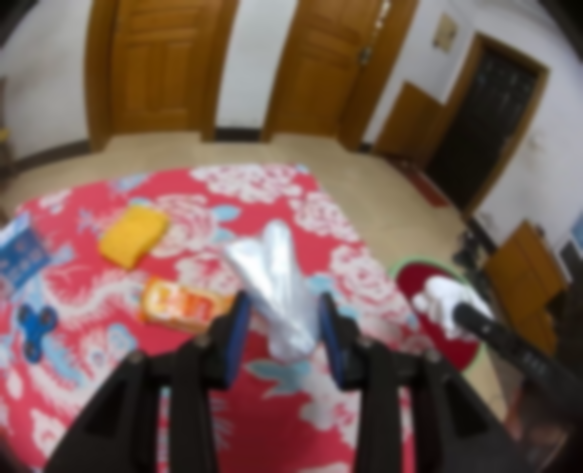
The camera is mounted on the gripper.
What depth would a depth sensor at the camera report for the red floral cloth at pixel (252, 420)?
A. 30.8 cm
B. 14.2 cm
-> B. 14.2 cm
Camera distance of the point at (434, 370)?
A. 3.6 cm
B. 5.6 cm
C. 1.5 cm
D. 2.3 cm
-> B. 5.6 cm
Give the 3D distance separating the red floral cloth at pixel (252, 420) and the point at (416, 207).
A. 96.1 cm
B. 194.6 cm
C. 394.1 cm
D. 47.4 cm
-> B. 194.6 cm
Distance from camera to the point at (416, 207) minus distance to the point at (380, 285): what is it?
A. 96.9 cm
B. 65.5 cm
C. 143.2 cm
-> C. 143.2 cm
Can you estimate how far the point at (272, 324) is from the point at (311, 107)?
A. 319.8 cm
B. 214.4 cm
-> B. 214.4 cm
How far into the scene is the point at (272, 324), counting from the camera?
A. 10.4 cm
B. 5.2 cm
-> A. 10.4 cm
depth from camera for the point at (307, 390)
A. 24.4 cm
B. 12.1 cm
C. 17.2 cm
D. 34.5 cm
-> C. 17.2 cm
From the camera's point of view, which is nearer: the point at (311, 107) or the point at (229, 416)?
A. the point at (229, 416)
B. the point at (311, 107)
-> A. the point at (229, 416)
